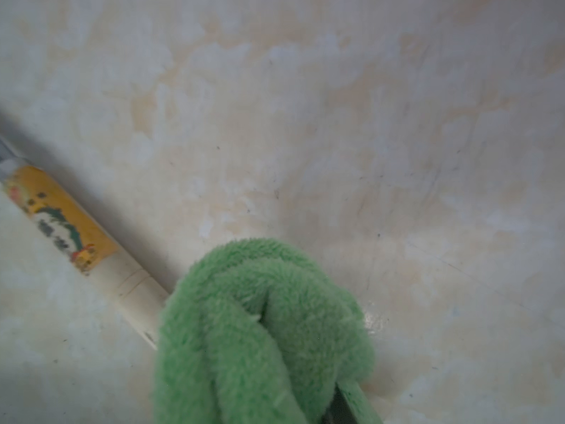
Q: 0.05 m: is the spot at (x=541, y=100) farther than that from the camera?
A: yes
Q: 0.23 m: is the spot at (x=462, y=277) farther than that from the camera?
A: no
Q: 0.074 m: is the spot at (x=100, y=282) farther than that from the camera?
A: yes
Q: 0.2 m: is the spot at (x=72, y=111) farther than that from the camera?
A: no
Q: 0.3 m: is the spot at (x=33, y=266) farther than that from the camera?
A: no
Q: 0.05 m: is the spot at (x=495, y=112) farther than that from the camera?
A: yes
